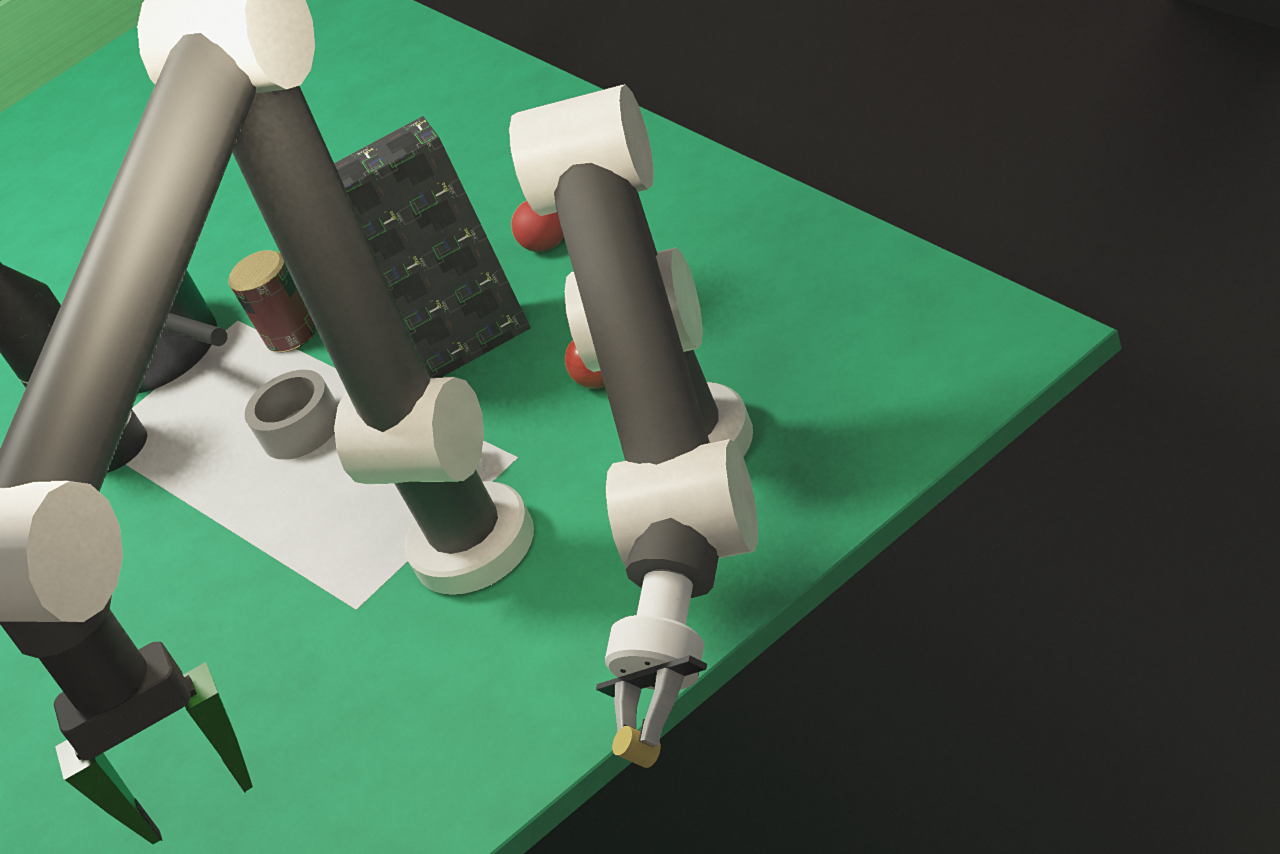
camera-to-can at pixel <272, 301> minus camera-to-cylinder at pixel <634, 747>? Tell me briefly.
Around 2.5 ft, I think.
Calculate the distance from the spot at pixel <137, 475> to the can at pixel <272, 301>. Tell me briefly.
Straight line: 0.9 ft.
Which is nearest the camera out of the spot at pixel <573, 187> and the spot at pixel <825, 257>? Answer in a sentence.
The spot at pixel <573, 187> sits closer.
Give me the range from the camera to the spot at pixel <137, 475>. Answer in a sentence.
The spot at pixel <137, 475> sits about 7.5 ft away.
